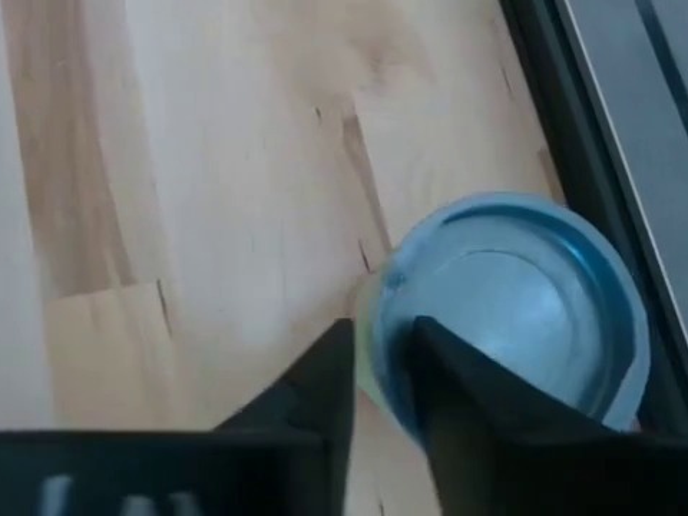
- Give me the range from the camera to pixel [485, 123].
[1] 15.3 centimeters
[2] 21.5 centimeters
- 2
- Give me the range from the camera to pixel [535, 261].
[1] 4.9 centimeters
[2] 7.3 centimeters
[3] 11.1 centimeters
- 3
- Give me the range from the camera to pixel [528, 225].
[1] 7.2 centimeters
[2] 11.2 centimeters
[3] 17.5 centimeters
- 2
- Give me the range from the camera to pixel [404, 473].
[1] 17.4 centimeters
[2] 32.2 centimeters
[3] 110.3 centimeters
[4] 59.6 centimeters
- 1
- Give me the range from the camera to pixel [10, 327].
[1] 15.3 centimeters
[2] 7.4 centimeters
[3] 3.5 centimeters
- 1
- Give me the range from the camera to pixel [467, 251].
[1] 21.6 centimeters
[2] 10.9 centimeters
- 2
